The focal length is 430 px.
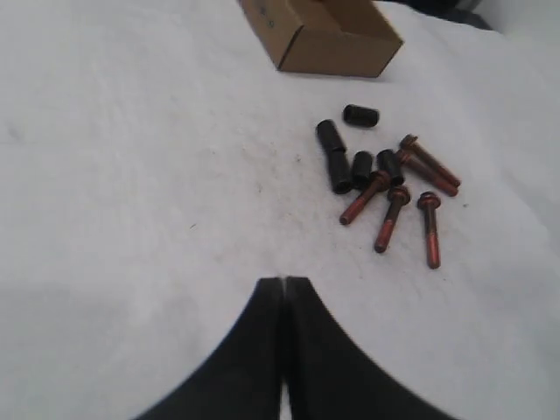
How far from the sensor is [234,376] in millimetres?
72

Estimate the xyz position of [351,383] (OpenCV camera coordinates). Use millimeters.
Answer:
(11, 31, 70)

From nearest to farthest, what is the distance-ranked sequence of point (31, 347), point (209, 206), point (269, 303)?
point (269, 303), point (31, 347), point (209, 206)

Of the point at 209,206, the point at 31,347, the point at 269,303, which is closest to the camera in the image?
the point at 269,303

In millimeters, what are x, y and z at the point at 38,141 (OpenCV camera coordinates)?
(-177, -37, 320)

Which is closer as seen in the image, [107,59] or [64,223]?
[64,223]

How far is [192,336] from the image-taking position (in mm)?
272

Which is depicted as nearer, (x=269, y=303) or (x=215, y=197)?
(x=269, y=303)

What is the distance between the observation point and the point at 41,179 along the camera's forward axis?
29.8 centimetres

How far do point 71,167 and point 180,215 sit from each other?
86 mm

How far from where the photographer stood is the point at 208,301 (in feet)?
0.95

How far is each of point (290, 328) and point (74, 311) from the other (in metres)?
0.19

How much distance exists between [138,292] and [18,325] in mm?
66

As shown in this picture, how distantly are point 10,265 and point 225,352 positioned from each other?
221 millimetres

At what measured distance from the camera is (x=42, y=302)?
24.3 centimetres

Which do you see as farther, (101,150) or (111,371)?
(101,150)

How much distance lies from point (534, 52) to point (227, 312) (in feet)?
2.42

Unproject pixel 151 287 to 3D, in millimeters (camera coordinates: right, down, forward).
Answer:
(-83, 62, 281)

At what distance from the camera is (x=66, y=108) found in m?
0.35

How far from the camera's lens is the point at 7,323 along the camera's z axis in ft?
0.74

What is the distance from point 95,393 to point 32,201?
131 mm

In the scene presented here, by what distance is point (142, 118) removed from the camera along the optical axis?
36.5 cm

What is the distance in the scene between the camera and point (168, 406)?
0.06 metres
